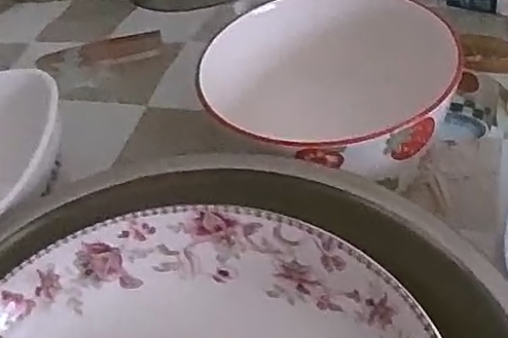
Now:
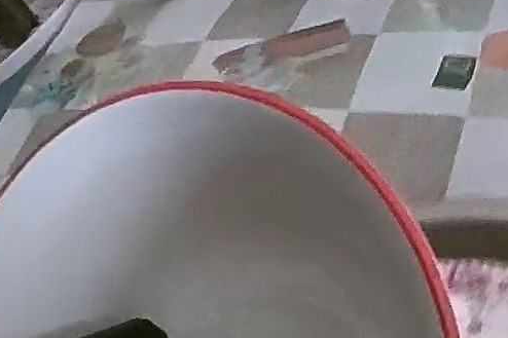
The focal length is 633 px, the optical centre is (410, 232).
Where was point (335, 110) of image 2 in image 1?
[135, 105]
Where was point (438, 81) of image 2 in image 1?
hidden
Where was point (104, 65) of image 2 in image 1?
out of view
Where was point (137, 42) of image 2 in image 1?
out of view
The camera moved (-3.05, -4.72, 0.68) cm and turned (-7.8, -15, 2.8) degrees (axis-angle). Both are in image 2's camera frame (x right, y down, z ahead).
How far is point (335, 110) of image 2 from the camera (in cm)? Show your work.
Same point in image 1: (135, 105)
Lens distortion: too large to triangulate
Estimated depth ≈ 34.6 cm
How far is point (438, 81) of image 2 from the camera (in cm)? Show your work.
Same point in image 1: hidden, so can't triangulate
Estimated depth ≈ 33.9 cm
